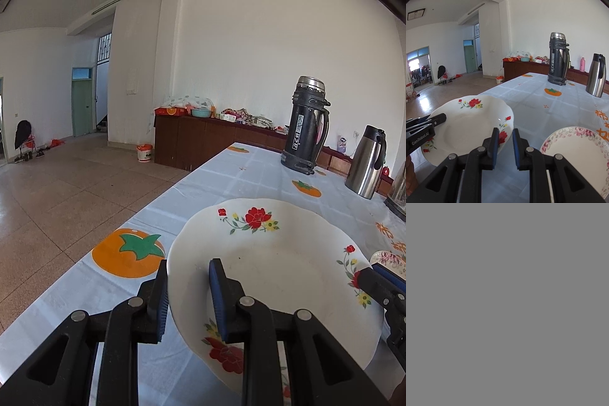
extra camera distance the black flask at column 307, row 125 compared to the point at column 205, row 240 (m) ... 0.37
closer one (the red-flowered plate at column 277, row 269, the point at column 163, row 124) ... red-flowered plate at column 277, row 269
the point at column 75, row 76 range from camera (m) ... 3.67
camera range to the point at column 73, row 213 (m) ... 1.55
